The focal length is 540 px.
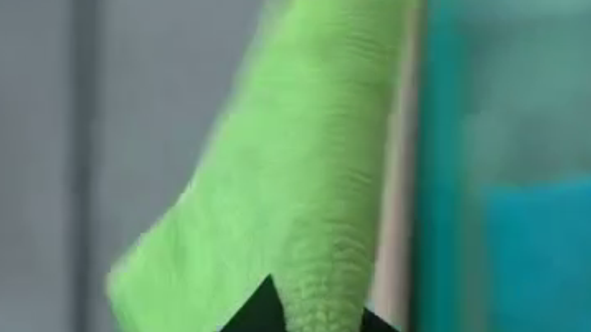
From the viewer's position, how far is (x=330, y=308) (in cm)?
8.7

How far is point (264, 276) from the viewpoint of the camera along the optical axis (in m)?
0.107

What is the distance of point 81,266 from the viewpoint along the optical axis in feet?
5.047

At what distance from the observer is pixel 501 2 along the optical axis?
0.302 meters

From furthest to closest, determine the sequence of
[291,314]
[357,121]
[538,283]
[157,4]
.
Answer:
1. [157,4]
2. [538,283]
3. [357,121]
4. [291,314]

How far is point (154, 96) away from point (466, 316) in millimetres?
1283

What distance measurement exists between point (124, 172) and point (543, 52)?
1.341m

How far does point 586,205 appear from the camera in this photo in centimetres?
27.6

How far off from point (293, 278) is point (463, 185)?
0.749 ft

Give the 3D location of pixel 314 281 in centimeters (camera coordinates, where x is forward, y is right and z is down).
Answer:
(8.9, 0.3, 1.9)

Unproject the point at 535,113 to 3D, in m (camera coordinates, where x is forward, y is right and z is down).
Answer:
(0.290, 0.123, -0.027)

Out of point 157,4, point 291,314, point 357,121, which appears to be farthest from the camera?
point 157,4

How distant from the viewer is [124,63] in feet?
4.911

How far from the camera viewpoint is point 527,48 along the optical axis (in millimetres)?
295

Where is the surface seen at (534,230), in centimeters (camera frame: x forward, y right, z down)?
(28.4, 12.2, 3.4)

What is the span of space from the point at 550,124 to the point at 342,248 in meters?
0.231

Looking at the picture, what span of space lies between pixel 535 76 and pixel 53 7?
5.444 feet

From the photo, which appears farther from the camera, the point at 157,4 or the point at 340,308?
the point at 157,4

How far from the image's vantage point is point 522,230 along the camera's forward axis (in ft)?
0.939

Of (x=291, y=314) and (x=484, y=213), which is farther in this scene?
(x=484, y=213)

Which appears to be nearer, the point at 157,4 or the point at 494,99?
the point at 494,99

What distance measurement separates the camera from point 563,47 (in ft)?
0.945

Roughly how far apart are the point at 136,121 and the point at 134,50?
0.652ft
